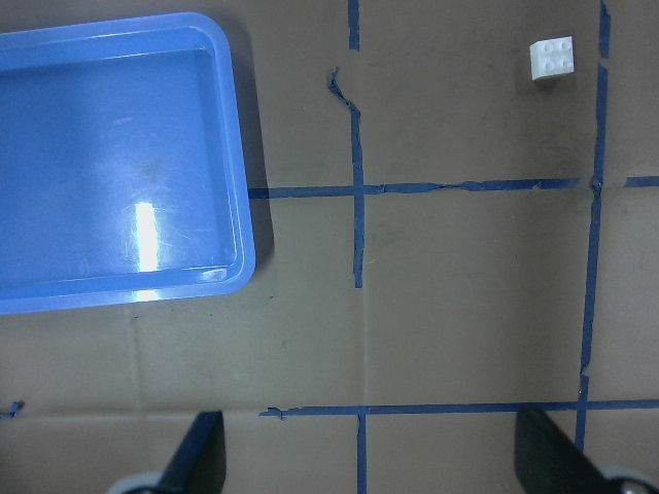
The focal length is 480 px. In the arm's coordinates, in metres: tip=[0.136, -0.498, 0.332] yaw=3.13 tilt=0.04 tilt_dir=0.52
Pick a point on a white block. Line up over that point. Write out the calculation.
White block: at (552, 59)
Spot straight below the gripper: (355, 266)
Error right in the image ≈ 0.183 m
Error up in the image ≈ 0.196 m
Image right, in the arm's axes = (cos(yaw), sin(yaw)) = (cos(3.13), sin(3.13)) = (-1.000, 0.012)
Image up, in the arm's axes = (-sin(yaw), cos(yaw)) = (-0.012, -1.000)
Move = error right · image right + error up · image up = 0.183 · (-1.000, 0.012) + 0.196 · (-0.012, -1.000) = (-0.185, -0.194) m
New position = tip + move = (0.136, -0.498) + (-0.185, -0.194) = (-0.049, -0.692) m
Distance to move = √((-0.185)² + (-0.194)²) = 0.268 m
Lined up already (within 0.02 m)? 0.268 ≥ 0.02, so no
